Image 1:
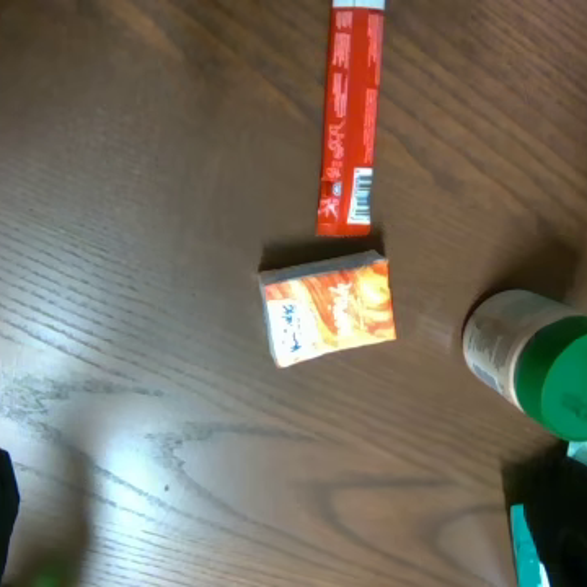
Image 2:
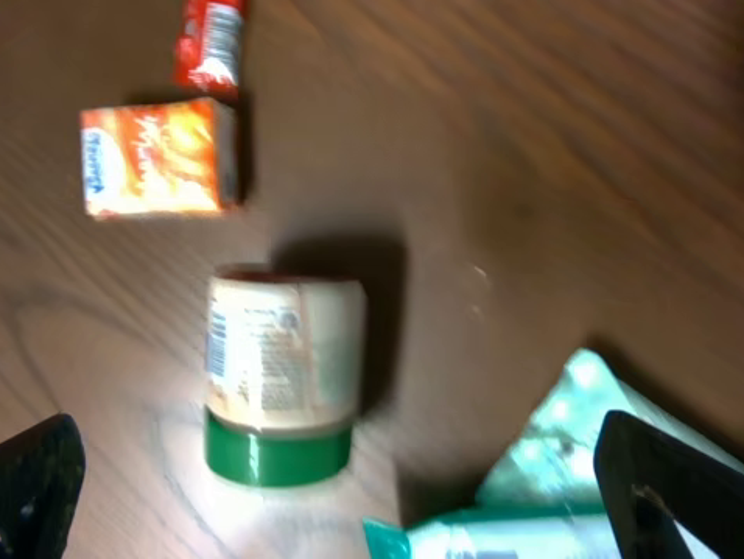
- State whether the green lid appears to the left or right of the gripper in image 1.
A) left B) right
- B) right
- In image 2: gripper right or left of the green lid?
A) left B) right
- B) right
